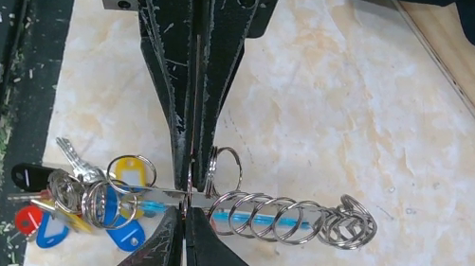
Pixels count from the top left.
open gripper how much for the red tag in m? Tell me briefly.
Something like 0.021 m.

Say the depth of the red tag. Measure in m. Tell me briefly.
Estimated at 0.262 m.

